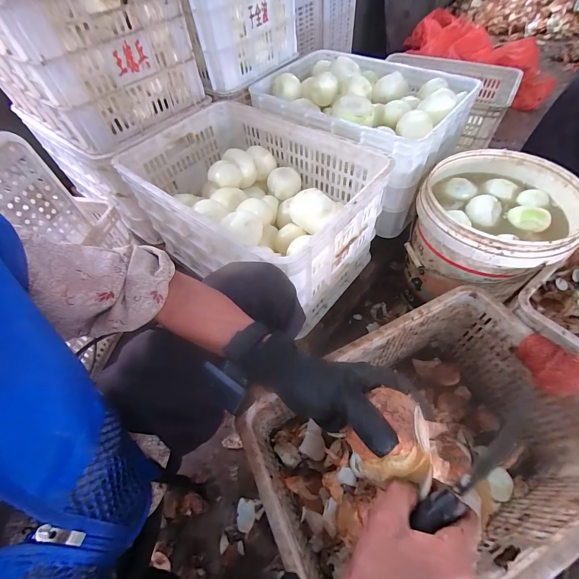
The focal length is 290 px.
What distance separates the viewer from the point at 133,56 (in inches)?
23.17

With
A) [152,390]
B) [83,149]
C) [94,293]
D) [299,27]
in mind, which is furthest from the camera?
[299,27]

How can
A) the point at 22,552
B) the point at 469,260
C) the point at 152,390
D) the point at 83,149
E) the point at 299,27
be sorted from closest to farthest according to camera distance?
1. the point at 22,552
2. the point at 152,390
3. the point at 469,260
4. the point at 83,149
5. the point at 299,27

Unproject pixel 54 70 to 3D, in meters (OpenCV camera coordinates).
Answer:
(-0.417, -0.388, 0.510)

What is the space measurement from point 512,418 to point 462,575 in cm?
55.4

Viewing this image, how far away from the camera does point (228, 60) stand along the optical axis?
742 mm

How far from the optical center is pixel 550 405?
1.696 ft

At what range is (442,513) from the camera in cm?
22.2

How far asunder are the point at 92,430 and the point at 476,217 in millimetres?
739

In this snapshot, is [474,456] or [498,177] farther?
[498,177]

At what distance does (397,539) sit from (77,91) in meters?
0.818

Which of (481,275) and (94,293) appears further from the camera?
(481,275)

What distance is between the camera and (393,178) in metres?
0.672

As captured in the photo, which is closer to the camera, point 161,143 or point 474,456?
point 474,456

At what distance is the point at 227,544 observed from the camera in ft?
1.909

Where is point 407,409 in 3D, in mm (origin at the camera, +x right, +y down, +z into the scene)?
(108, 109, 262)

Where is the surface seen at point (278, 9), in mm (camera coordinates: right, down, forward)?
(-28, -738, 760)

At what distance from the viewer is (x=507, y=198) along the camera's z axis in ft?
2.133

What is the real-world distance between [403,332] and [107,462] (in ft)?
1.648

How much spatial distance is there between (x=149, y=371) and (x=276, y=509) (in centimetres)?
25.8

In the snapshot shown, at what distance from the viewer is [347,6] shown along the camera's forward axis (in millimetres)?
1209

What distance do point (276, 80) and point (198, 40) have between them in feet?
0.699

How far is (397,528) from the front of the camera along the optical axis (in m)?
0.217
